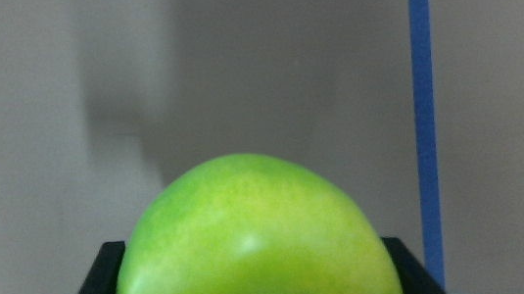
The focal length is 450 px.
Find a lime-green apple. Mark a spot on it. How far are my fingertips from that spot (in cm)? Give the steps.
Where the fingertips would meet: pixel (248, 253), depth: about 16.0 cm
Lime-green apple: pixel (251, 240), depth: about 11.2 cm
Ahead = object depth - fingertip depth = 11.2 - 16.0 = -4.8 cm
Right of the fingertips: about -0.3 cm
Down from the fingertips: about -2.1 cm
Distance = sqrt(ahead^2 + right^2 + down^2) = sqrt((-4.8)^2 + (-0.3)^2 + (-2.1)^2) = 5.2 cm
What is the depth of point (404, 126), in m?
0.220
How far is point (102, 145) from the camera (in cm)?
21.4
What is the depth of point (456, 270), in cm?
22.9
